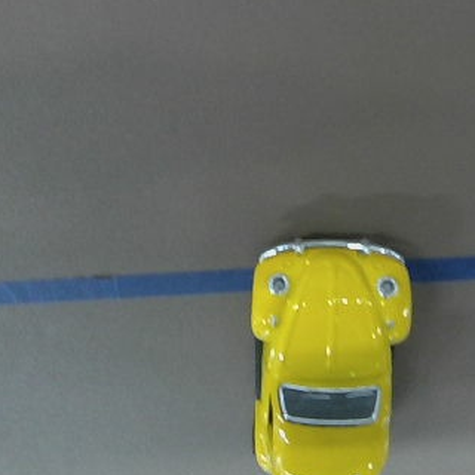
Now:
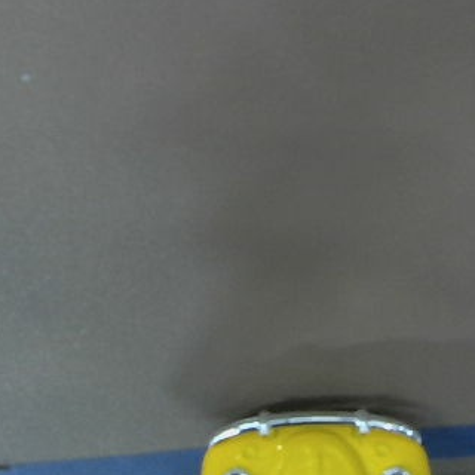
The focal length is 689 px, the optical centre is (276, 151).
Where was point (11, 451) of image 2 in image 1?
[113, 266]
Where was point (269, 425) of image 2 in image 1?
[301, 246]
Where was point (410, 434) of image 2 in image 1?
[397, 257]
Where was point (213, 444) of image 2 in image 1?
[261, 259]
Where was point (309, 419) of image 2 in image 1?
[328, 244]
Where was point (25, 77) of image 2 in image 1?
[152, 0]
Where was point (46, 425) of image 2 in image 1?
[140, 247]
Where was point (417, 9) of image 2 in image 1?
out of view
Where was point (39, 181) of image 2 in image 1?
[153, 72]
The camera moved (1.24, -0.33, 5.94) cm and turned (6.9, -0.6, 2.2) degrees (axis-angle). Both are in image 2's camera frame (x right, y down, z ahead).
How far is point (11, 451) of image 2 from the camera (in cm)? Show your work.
Same point in image 1: (113, 266)
Lens distortion: small
Without the rotation = (113, 266) rotated by (-6.9, 0.6, -2.2) degrees = (122, 359)
Parallax in x = 122 - 11 = 111 px
Pixels from centre = 122 - 276 = -154 px
Depth = (focal length × move right - pixels from centre × move ahead) / parallax = (689 × 1.24 - (-154) × 5.94) / 111 = (854.36 - (-914.76)) / 111 = 1769.12 / 111 = 15.9 cm
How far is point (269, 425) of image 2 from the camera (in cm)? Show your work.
Same point in image 1: (301, 246)
Lens distortion: small
Without the rotation = (301, 246) rotated by (-6.9, 0.6, -2.2) degrees = (314, 331)
Parallax in y = 331 - 425 = -94 px
Pixels from centre = 331 - 151 = 180 px
Depth = (focal length × move down - pixels from centre × move ahead) / parallax = (689 × (-0.33) - 180 × 5.94) / (-94) = (-227.37 - 1069.2) / (-94) = -1296.57 / (-94) = 13.8 cm
